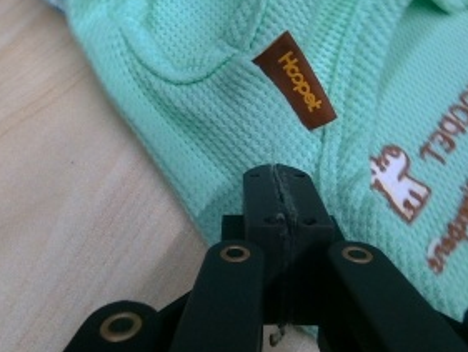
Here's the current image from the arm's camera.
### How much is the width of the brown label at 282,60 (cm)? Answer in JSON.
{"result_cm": 1.0}

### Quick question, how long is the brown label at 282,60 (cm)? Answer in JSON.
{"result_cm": 2.7}

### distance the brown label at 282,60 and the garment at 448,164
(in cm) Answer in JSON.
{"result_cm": 5.7}

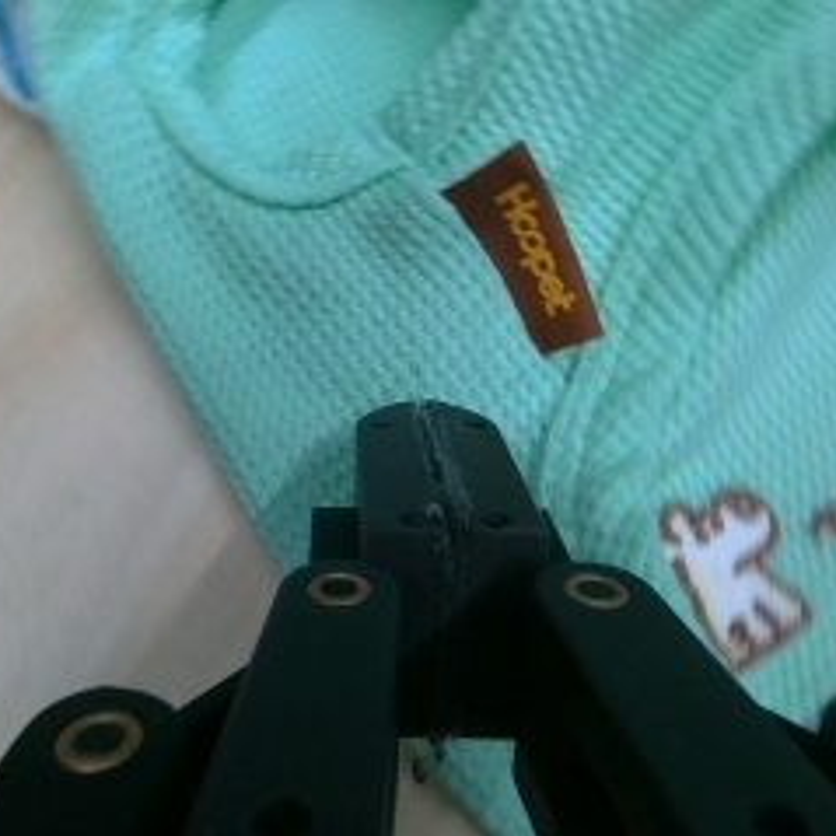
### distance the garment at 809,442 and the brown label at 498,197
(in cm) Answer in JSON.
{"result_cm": 5.3}

